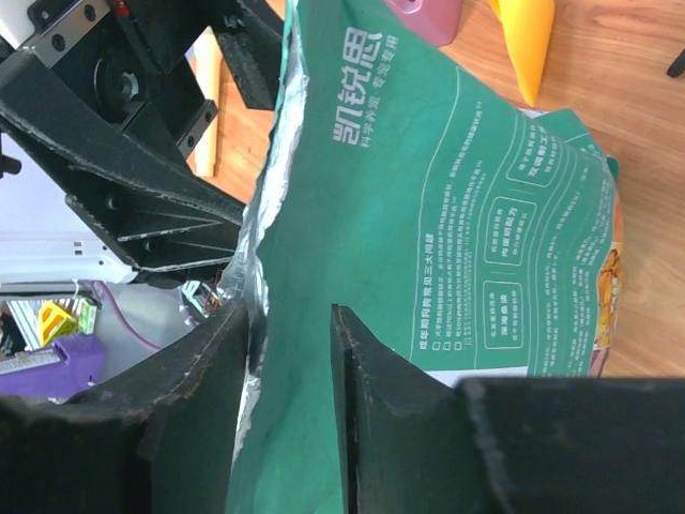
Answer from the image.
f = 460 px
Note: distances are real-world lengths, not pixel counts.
Pixel (x=211, y=20) and pixel (x=105, y=45) sit about 0.061 meters from each other.
Along the camera's viewing axis, pixel (x=105, y=45) is 0.178 meters out.
Of pixel (x=637, y=132) and pixel (x=500, y=293), the one in front from the camera's view is pixel (x=500, y=293).
Of pixel (x=211, y=20) and pixel (x=628, y=272), the camera is farther from pixel (x=628, y=272).
The photo places pixel (x=146, y=103) at a depth of 0.200 meters.
Pixel (x=184, y=85) appears at a camera distance of 0.232 meters.
Measured in 3D, the distance from pixel (x=637, y=132) to pixel (x=184, y=85) is 0.366 meters.
